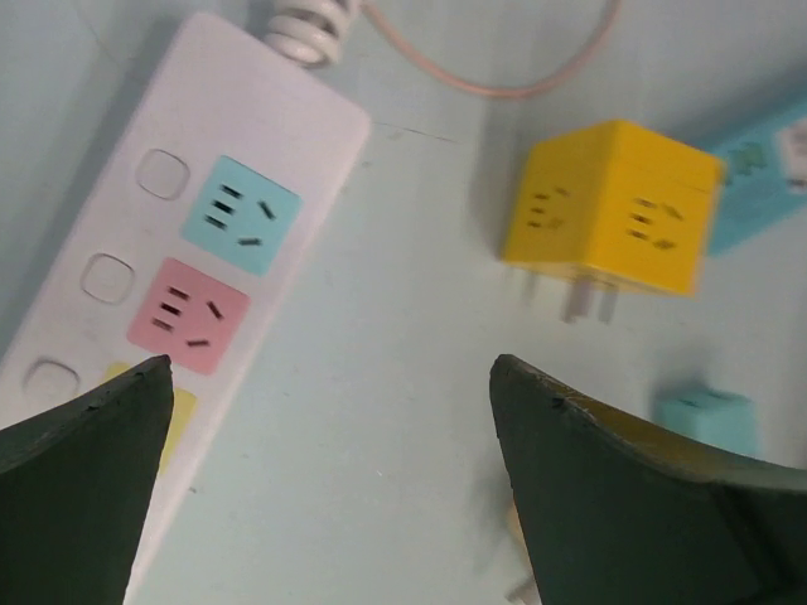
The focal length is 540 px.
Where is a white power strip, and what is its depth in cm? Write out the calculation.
Location: (222, 179)
Edges: (64, 244), (257, 344)
Size in pixels = √((257 − 64)² + (344 − 244)²) = 217 px
True size ≈ 7.5 cm
Distance from the camera = focal length × true size / size in pixels = 540 × 7.5 / 217 = 18.7 cm
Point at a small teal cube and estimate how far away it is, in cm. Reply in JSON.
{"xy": [708, 416], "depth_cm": 27.2}
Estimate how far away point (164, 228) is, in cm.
19.2
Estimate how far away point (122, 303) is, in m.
0.190
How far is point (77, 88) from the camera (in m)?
0.208
